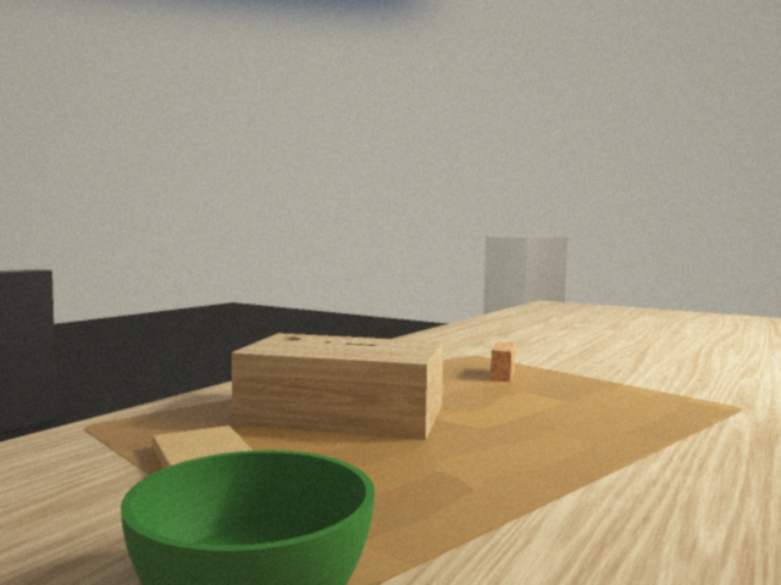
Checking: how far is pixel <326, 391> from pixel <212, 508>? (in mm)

192

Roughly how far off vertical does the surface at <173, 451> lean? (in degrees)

90

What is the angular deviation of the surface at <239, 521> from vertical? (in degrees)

25

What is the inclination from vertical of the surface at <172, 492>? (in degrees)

10

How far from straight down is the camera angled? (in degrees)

84

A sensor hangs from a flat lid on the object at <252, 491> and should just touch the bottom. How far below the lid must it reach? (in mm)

35

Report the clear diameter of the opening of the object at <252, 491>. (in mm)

99

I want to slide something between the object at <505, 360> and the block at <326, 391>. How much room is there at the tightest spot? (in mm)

120

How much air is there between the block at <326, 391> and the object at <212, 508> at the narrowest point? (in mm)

168

